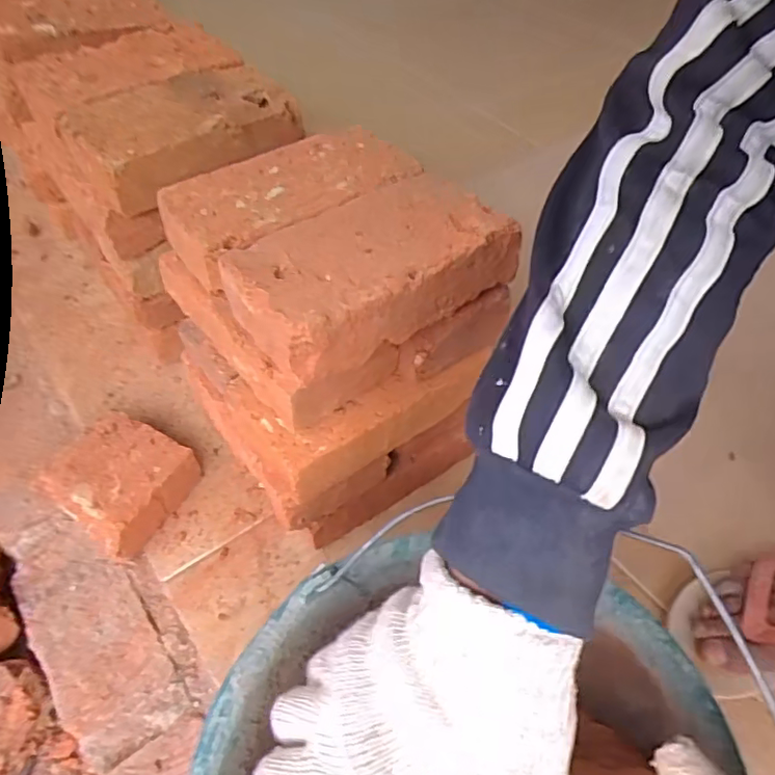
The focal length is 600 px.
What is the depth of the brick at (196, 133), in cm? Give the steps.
Endpoints: (69, 165), (287, 94)
Physical size ≈ 19.7 cm
Apparent size = √((287 − 69)² + (165 − 94)²) = 229 px
Depth = focal length × physical size ÷ apparent size = 600 × 19.7 ÷ 229 = 51.6 cm
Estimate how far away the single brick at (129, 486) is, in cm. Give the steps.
Endpoints: (188, 447), (95, 544)
Physical size ≈ 12.1 cm
Apparent size = √((188 − 95)² + (544 − 447)²) = 134 px
Depth = focal length × physical size ÷ apparent size = 600 × 12.1 ÷ 134 = 54.2 cm
